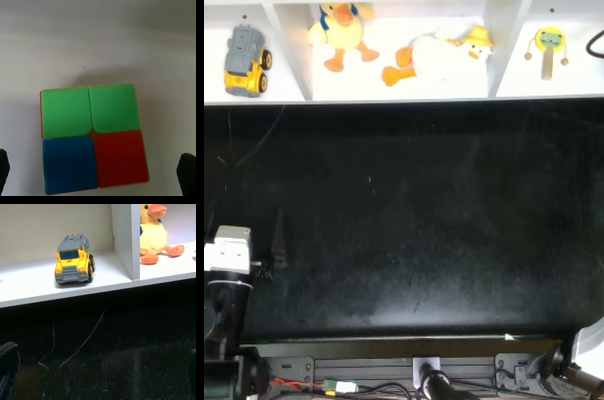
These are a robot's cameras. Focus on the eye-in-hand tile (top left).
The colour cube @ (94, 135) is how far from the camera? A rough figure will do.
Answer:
10 cm from the camera.
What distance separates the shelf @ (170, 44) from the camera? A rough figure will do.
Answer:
Close to 17 cm.
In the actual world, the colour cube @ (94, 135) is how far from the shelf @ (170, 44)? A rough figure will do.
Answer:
About 12 cm apart.
